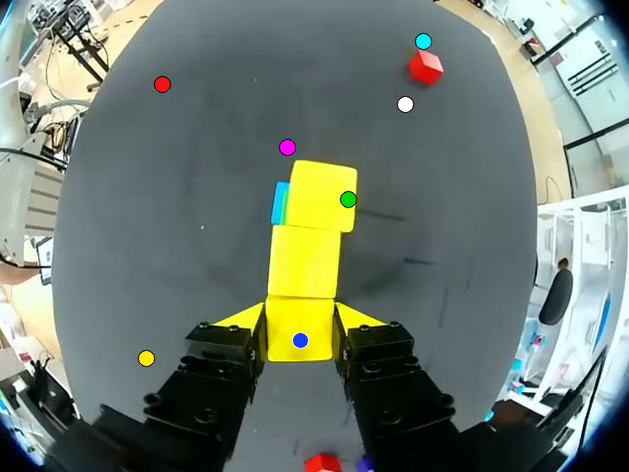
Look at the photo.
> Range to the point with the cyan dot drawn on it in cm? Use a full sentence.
The camera's distance to the point with the cyan dot drawn on it comes out to 21.9 centimeters.
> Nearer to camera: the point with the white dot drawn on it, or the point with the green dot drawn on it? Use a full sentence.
Between the point with the white dot drawn on it and the point with the green dot drawn on it, the one closer to the camera is the point with the green dot drawn on it.
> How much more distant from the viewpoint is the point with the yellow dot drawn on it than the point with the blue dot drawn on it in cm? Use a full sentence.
The camera's distance to the point with the yellow dot drawn on it is greater than its distance to the point with the blue dot drawn on it by 6.4 centimeters.
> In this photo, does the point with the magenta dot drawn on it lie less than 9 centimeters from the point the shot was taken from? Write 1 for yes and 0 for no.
0
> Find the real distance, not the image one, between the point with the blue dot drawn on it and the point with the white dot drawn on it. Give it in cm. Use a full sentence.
The straight-line distance between the point with the blue dot drawn on it and the point with the white dot drawn on it is 24.0 centimeters.
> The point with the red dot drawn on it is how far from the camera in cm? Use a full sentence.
The point with the red dot drawn on it sits 16.9 centimeters from the camera.
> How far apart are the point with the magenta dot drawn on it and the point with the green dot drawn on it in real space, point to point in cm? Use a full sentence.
From the point with the magenta dot drawn on it to the point with the green dot drawn on it it is 11.0 centimeters.
